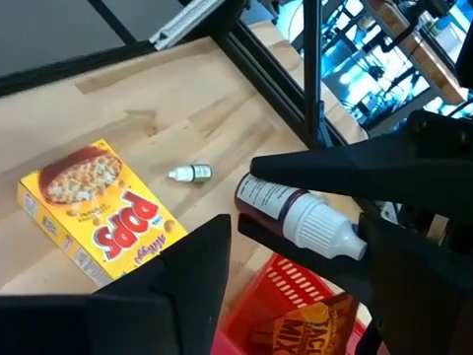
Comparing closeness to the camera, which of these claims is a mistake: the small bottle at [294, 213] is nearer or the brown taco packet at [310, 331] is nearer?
The brown taco packet is nearer
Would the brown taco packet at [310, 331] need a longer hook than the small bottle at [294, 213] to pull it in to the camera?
Yes
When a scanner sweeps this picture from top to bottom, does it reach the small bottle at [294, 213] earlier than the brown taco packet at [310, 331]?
Yes
